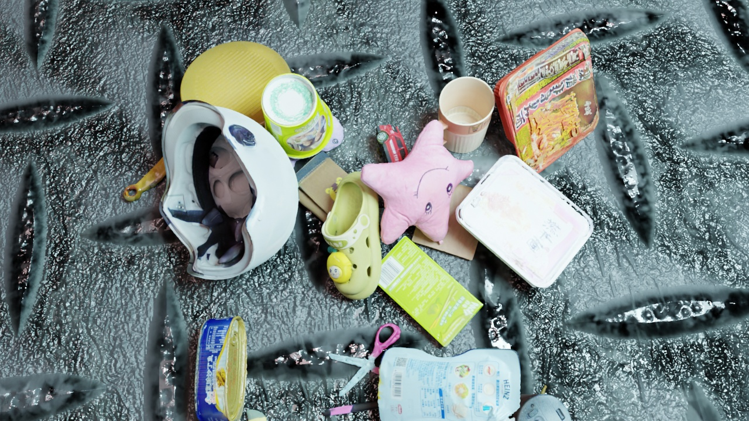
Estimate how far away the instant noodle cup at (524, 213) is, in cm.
80.2
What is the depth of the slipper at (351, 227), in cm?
78.9
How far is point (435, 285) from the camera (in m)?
0.790
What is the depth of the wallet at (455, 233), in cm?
84.5
